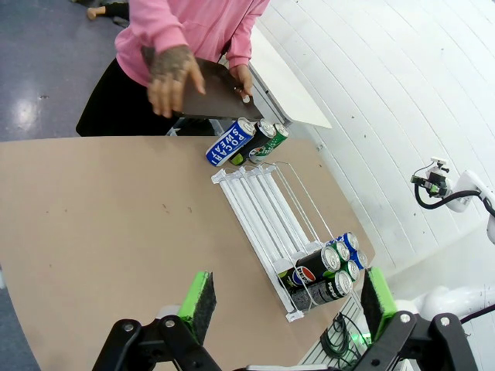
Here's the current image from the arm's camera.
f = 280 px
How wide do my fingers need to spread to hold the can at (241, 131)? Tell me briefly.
5.0 cm, roughly.
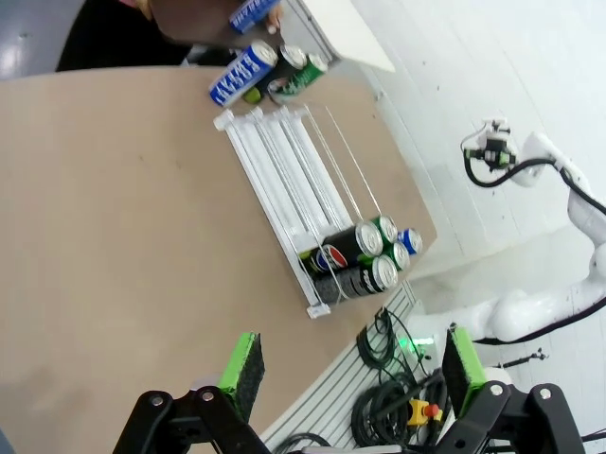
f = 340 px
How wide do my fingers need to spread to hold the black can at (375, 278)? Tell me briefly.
4.6 cm, roughly.
